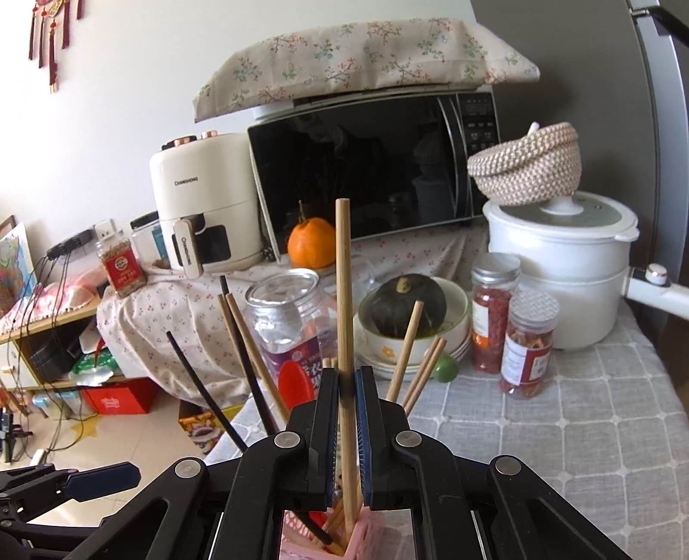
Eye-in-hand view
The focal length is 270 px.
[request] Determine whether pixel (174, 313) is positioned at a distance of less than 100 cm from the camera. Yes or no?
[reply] Yes.
